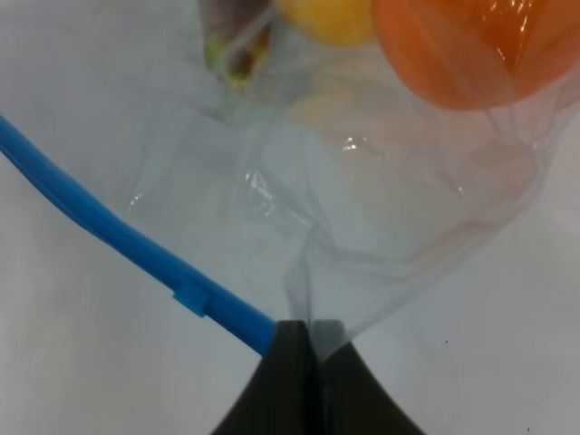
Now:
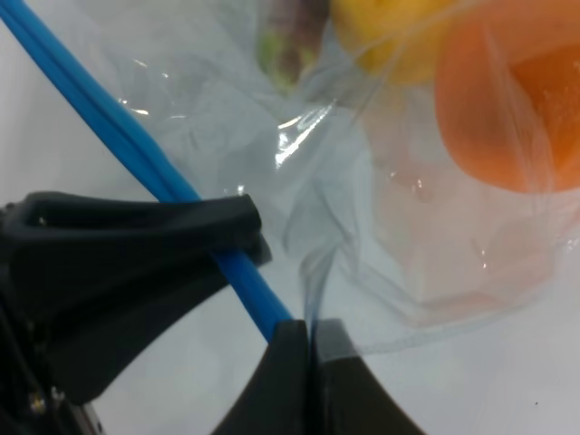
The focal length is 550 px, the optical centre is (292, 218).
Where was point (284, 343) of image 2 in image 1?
on the gripper
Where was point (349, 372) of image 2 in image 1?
on the gripper
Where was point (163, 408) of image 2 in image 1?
out of view
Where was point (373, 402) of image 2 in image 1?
on the gripper
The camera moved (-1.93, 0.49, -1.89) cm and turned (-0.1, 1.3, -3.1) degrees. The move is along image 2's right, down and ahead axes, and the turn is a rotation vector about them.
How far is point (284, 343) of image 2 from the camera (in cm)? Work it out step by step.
Match in image 1: it moves with the camera, so can't triangulate
Depth by eye ~ 10.3 cm
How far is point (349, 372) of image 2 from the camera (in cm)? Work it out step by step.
Match in image 1: it moves with the camera, so can't triangulate
Depth by eye ~ 9.3 cm
